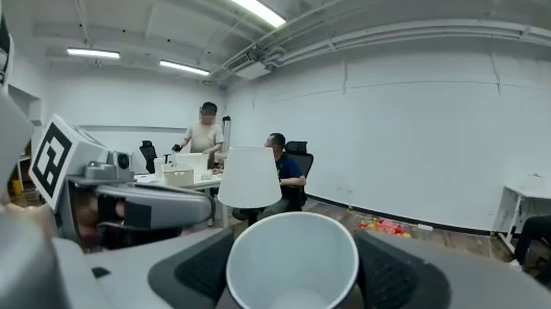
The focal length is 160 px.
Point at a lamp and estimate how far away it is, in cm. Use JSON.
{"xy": [248, 178], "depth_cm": 44.1}
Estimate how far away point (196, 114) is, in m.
4.489
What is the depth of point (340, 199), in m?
2.731
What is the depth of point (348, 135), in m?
2.603
